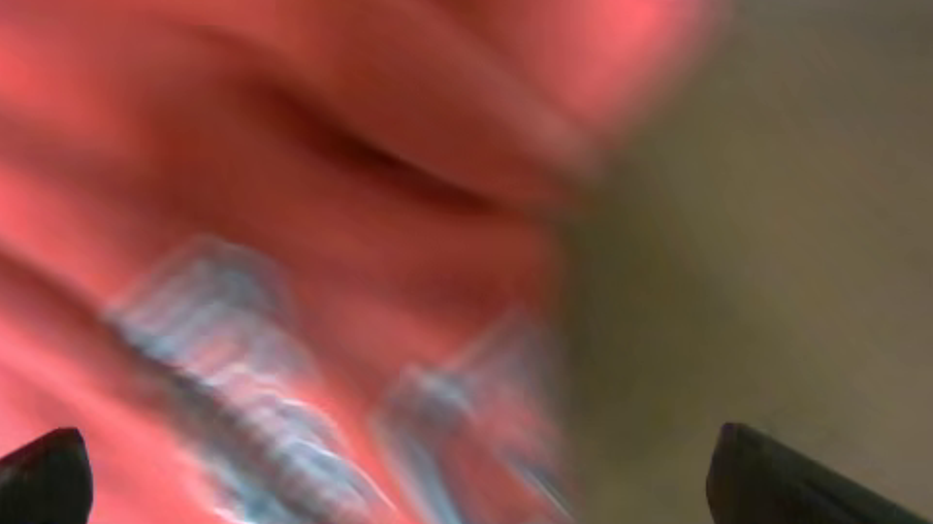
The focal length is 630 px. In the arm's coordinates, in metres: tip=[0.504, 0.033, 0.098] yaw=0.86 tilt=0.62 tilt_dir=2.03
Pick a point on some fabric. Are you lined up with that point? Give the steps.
Fabric: pixel (194, 134)
Going straight down, the gripper lands at: (303, 404)
Gap right in the picture: about -0.036 m
Gap up in the picture: about 0.083 m
Picture right, in the arm's axes = (cos(yaw), sin(yaw)) = (cos(0.86), sin(0.86)) = (0.652, 0.758)
Picture up, in the arm's axes = (-sin(yaw), cos(yaw)) = (-0.758, 0.652)
Move = gap right * picture right + gap up * picture up = -0.036 * (0.652, 0.758) + 0.083 * (-0.758, 0.652) = (-0.086, 0.027) m
Goal = tip + move = (0.504, 0.033) + (-0.086, 0.027) = (0.418, 0.060) m
Length of the move = sqrt((-0.086)^2 + 0.027^2) = 0.090 m
Lined up (within 0.02 m)? 0.090 >= 0.02, so no
